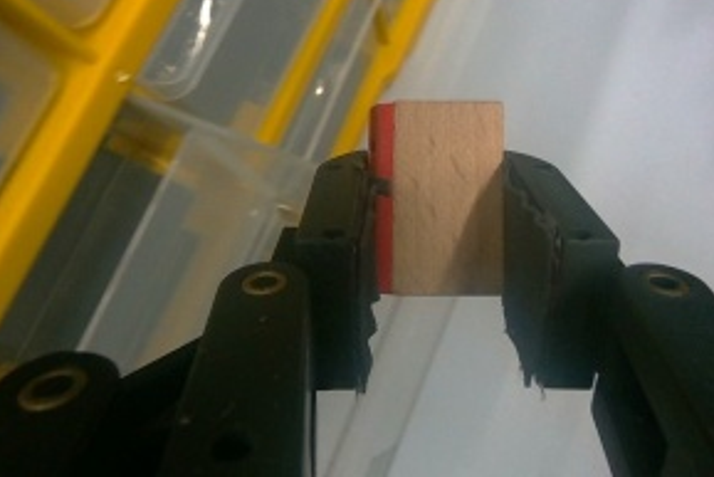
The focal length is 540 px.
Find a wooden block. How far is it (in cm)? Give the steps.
Position in the image: (443, 161)
Edge pixels: (438, 102), (438, 292)
Size in pixels = 292 - 102 = 190 px
True size ≈ 3.0 cm
Distance = focal length × true size / size in pixels = 540 × 3.0 / 190 = 8.5 cm
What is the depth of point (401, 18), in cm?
33.4
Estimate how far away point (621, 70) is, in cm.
33.6
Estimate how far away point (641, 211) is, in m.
0.311
